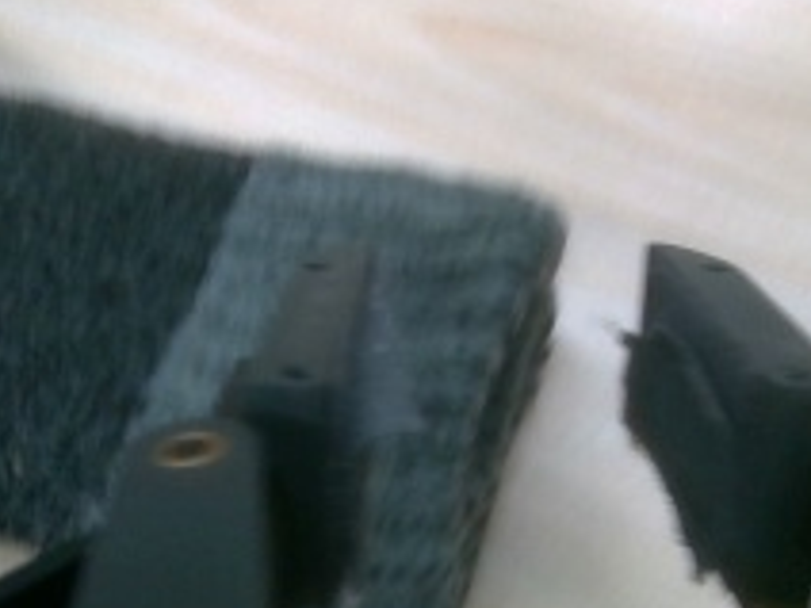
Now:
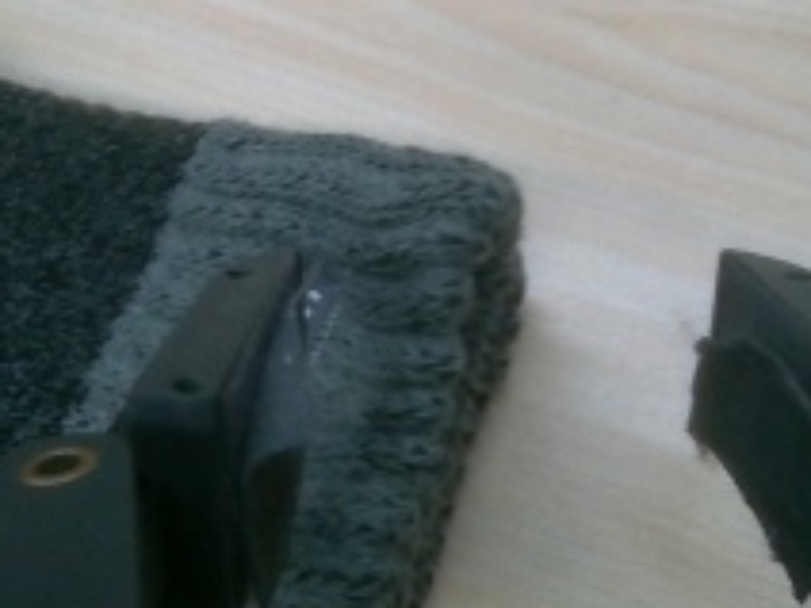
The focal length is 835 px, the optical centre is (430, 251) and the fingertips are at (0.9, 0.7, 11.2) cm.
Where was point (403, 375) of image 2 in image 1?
[455, 384]
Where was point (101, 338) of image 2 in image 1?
[158, 355]
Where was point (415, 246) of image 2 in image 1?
[471, 268]
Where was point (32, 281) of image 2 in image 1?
[86, 298]
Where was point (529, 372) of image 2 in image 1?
[556, 399]
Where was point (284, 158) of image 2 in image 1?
[338, 189]
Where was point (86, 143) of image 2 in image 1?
[137, 168]
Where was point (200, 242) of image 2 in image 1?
[255, 266]
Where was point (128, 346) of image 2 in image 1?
[185, 363]
